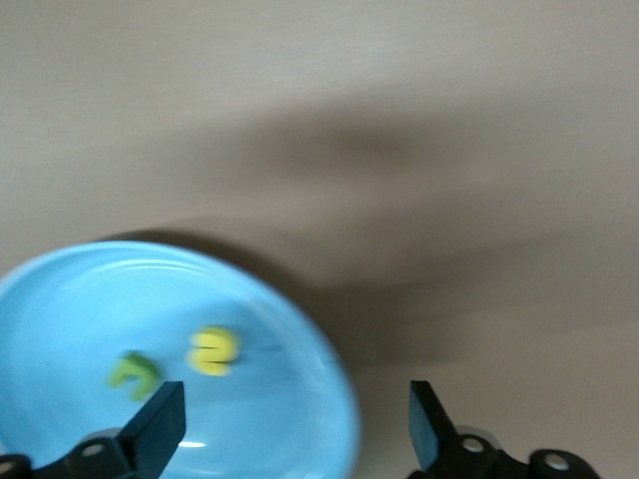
Prompt: Compute the depth of the spot at (323, 139) in camera coordinates. (Unit: millimetres)
Response: Roughly 167 mm

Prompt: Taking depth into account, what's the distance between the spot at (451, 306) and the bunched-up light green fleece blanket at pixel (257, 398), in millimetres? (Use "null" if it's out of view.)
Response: null

Prompt: Point to a blue plate. (Use "null" if it's out of view.)
Response: (80, 319)

Prompt: Guess how far the spot at (357, 233) is from the lens. (Unit: millimetres)
Response: Roughly 180 mm

